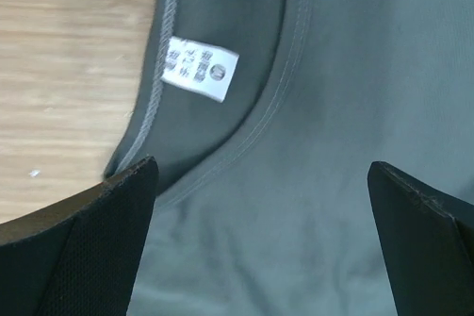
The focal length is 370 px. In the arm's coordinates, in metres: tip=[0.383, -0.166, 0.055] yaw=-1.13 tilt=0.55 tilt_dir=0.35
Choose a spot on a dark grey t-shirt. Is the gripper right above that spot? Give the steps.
Dark grey t-shirt: at (400, 27)
Going straight down, the gripper lands at: (261, 134)
Gap right in the picture ≈ 0.064 m
Gap up in the picture ≈ 0.053 m
Picture right, in the arm's axes = (cos(yaw), sin(yaw)) = (cos(-1.13), sin(-1.13)) = (0.427, -0.904)
Picture up, in the arm's axes = (-sin(yaw), cos(yaw)) = (0.904, 0.427)
Move = gap right × picture right + gap up × picture up = 0.064 × (0.427, -0.904) + 0.053 × (0.904, 0.427) = (0.075, -0.035) m
Goal = tip + move = (0.383, -0.166) + (0.075, -0.035) = (0.458, -0.201) m
Distance to move = √(0.075² + (-0.035)²) = 0.083 m
Lined up (within 0.02 m)? 0.083 ≥ 0.02, so no
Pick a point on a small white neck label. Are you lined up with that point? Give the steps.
Small white neck label: at (196, 67)
Going straight down, the gripper lands at: (261, 134)
Gap right in the picture ≈ -0.030 m
Gap up in the picture ≈ 0.034 m
Picture right, in the arm's axes = (cos(yaw), sin(yaw)) = (cos(-1.13), sin(-1.13)) = (0.427, -0.904)
Picture up, in the arm's axes = (-sin(yaw), cos(yaw)) = (0.904, 0.427)
Move = gap right × picture right + gap up × picture up = -0.030 × (0.427, -0.904) + 0.034 × (0.904, 0.427) = (0.018, 0.042) m
Goal = tip + move = (0.383, -0.166) + (0.018, 0.042) = (0.401, -0.124) m
Distance to move = √(0.018² + 0.042²) = 0.046 m
Lined up (within 0.02 m)? 0.046 ≥ 0.02, so no
